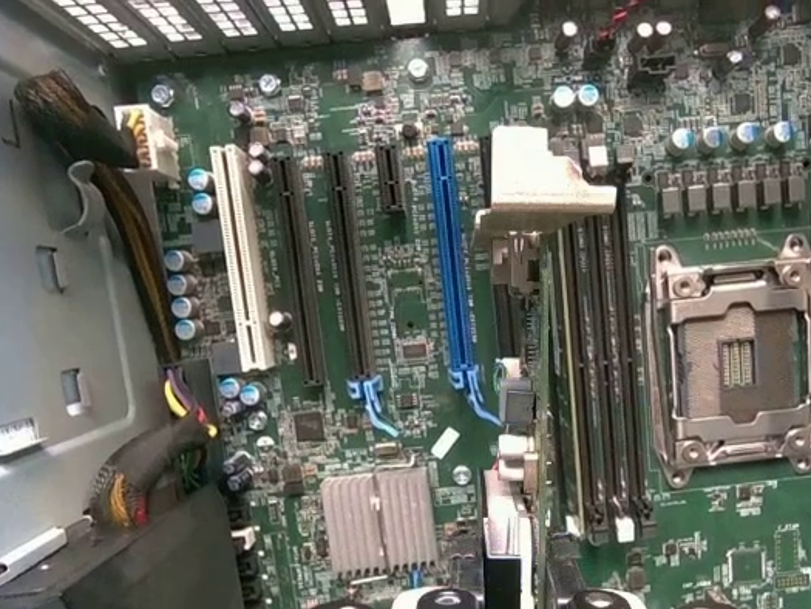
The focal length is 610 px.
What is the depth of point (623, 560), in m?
0.268
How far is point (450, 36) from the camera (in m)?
0.238
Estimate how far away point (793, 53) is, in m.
0.243
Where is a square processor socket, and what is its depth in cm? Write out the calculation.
Pixel: (736, 330)
Edge pixels: (730, 263), (744, 460)
Apparent size = √((744 - 730)² + (460 - 263)²) = 197 px
Real size ≈ 8.4 cm
Distance from the camera = focal length × real size / apparent size = 610 × 8.4 / 197 = 26.0 cm
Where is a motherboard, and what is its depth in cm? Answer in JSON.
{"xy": [688, 365], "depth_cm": 25.5}
